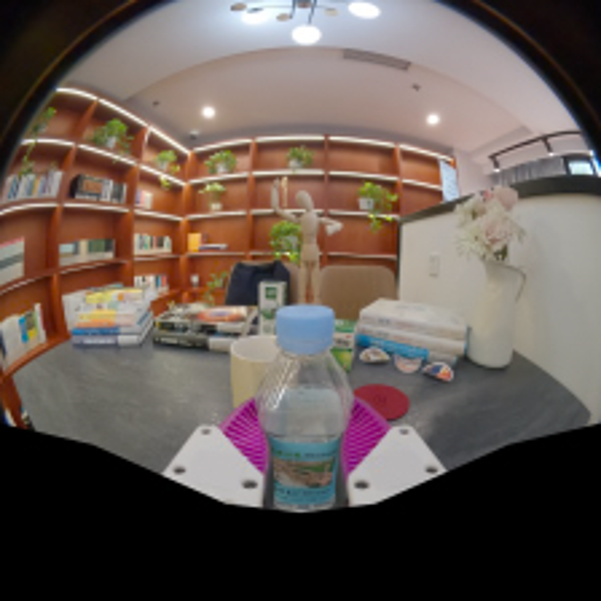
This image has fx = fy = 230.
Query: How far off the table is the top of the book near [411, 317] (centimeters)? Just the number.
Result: 8.4
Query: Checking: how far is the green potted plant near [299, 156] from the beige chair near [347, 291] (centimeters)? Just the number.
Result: 186.3
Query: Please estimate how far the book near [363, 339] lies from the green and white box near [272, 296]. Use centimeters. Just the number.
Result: 21.9
